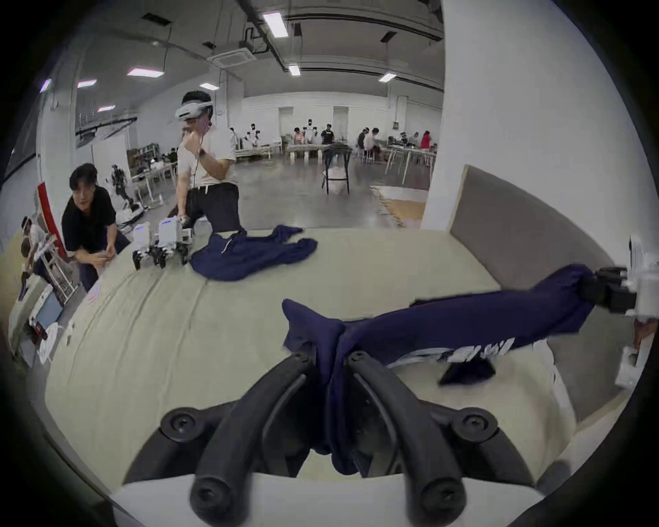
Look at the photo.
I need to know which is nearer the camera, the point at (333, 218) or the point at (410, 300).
The point at (410, 300)
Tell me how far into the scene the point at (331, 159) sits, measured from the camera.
About 250.0cm
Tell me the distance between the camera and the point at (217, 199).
About 104.2cm
